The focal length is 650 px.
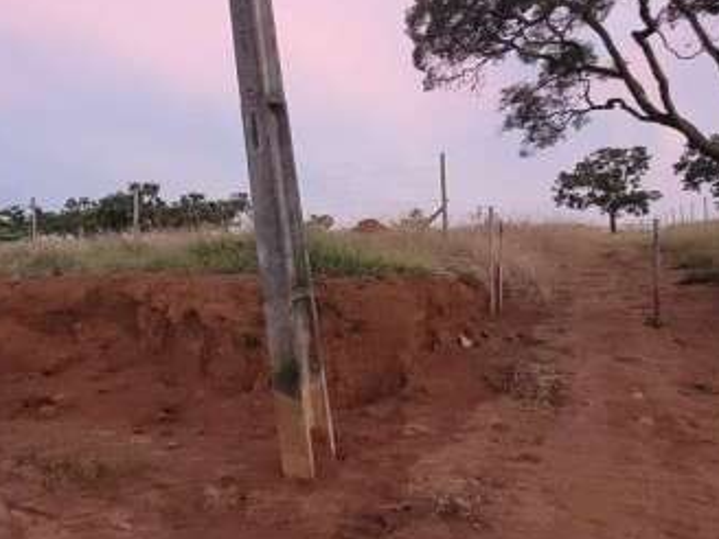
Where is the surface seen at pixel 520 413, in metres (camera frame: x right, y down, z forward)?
(1.52, 1.39, 6.52)

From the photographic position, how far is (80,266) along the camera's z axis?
9471 mm

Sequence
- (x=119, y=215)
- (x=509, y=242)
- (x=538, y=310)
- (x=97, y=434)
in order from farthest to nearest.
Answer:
(x=119, y=215)
(x=509, y=242)
(x=538, y=310)
(x=97, y=434)

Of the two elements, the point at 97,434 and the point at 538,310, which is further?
the point at 538,310

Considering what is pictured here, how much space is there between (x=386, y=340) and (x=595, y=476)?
8.85ft

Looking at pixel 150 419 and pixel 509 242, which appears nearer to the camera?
pixel 150 419

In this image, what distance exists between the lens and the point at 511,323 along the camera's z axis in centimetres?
996

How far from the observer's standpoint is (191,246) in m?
9.29

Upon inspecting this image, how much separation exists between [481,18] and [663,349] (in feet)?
34.6

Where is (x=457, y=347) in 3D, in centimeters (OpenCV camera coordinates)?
(116, 96, 825)

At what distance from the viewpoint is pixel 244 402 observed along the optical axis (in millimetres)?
6642

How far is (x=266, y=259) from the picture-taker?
494 centimetres

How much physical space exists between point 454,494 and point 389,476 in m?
0.54

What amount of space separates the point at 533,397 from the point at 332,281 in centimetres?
248

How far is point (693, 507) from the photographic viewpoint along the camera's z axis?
453 centimetres

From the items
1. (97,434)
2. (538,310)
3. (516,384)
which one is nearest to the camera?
(97,434)

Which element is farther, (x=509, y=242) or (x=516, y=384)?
(x=509, y=242)

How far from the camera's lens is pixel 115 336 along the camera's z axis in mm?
8084

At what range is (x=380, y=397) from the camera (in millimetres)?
6880

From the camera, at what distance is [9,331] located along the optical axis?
855cm

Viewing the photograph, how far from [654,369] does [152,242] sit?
7.17 m

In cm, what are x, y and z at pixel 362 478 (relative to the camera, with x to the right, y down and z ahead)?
(0, 155, 488)

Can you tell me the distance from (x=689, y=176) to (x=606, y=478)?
110 feet
